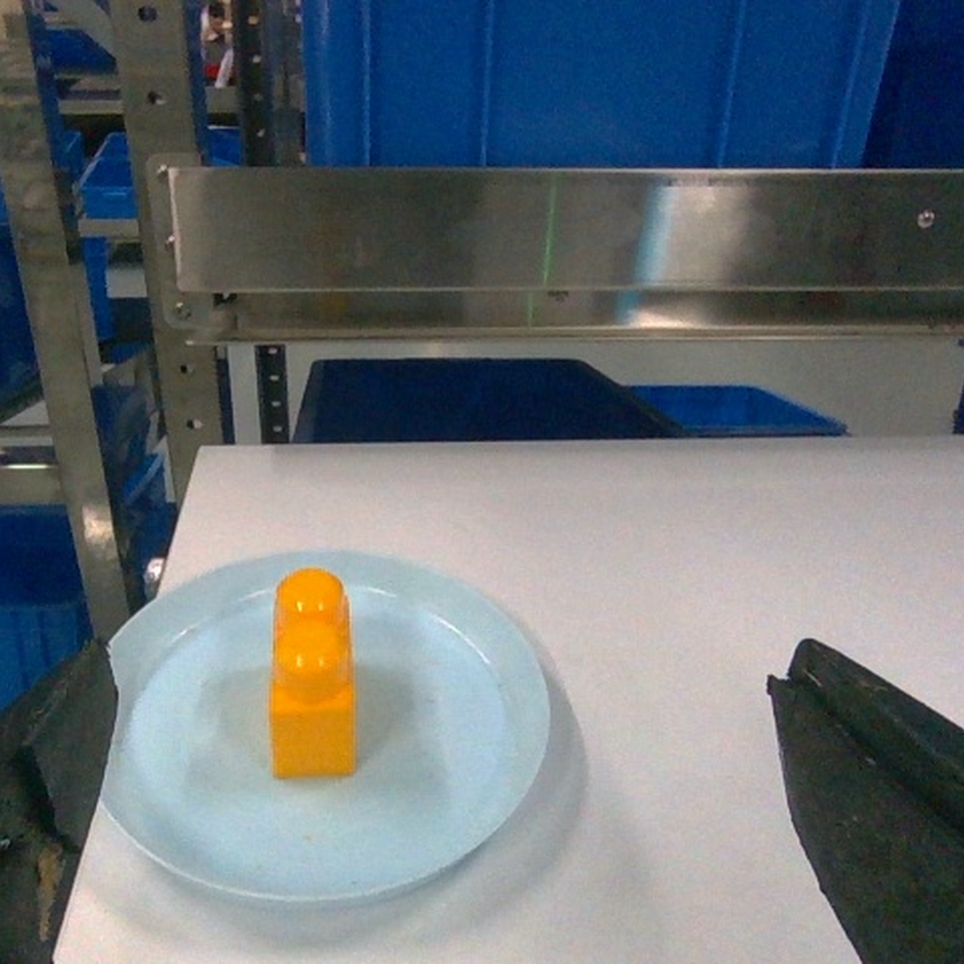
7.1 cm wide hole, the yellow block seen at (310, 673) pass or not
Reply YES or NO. YES
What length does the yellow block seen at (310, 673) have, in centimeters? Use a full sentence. Measured along its longest side, the yellow block seen at (310, 673) is about 7.8 cm.
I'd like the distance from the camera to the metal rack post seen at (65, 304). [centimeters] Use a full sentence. The metal rack post seen at (65, 304) appears at a camera distance of 57.6 cm.
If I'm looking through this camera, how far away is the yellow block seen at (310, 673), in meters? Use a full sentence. The z-distance from the camera to the yellow block seen at (310, 673) is 0.283 m.
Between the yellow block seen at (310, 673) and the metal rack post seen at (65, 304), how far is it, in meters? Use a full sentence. The vector from the metal rack post seen at (65, 304) to the yellow block seen at (310, 673) has a length of 0.405 m.
